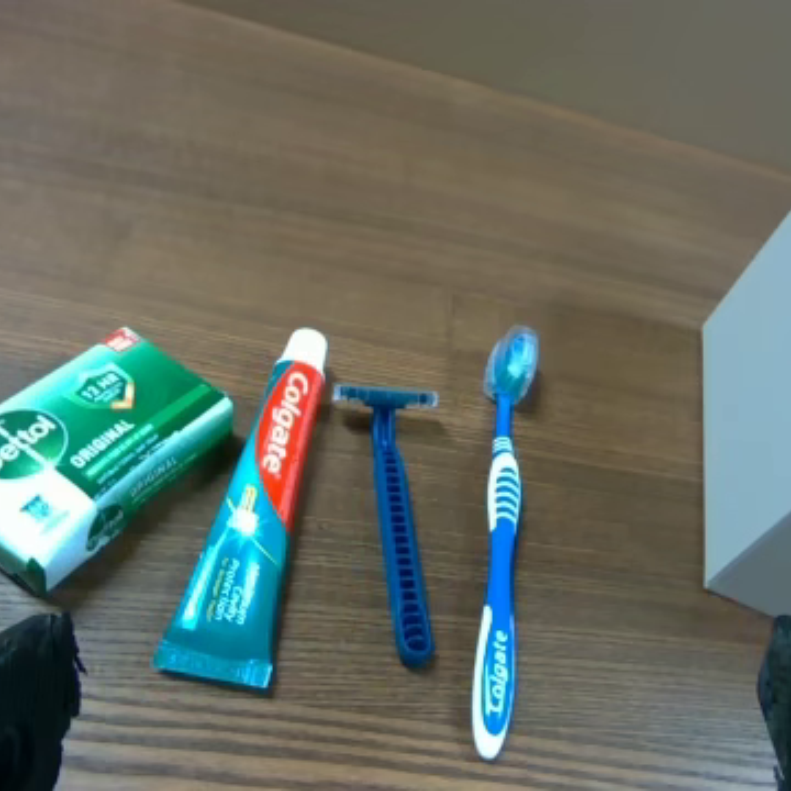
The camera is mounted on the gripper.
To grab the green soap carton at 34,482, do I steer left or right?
Left.
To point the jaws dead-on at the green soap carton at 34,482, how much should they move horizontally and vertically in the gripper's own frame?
0.117 m left / 0.045 m down.
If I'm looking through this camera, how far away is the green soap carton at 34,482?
0.213 m.
